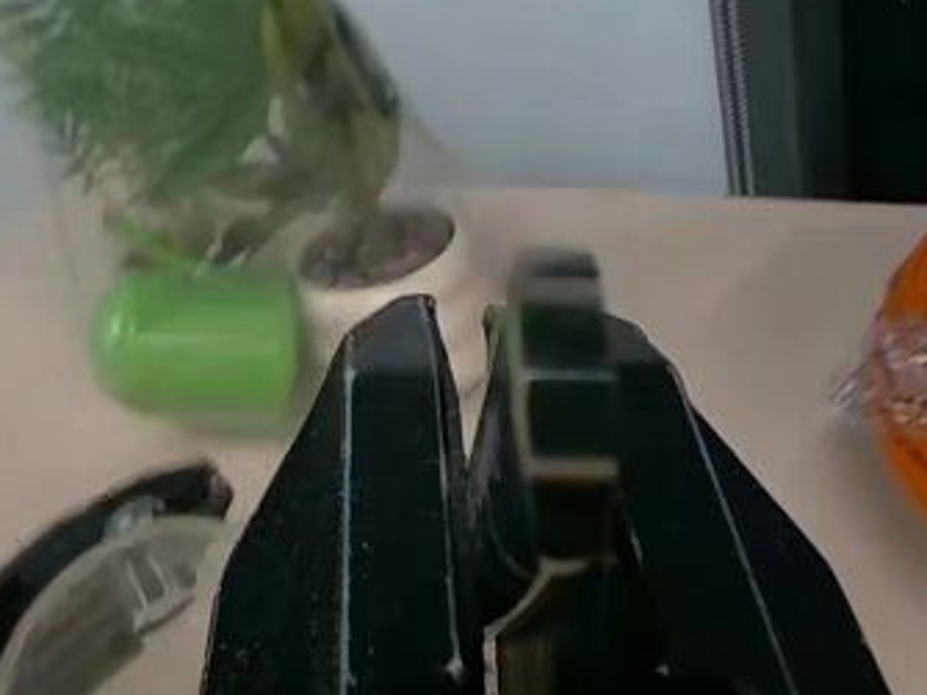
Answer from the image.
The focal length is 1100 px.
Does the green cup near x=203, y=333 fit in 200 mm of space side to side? yes
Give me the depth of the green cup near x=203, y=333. The depth is 473 mm.
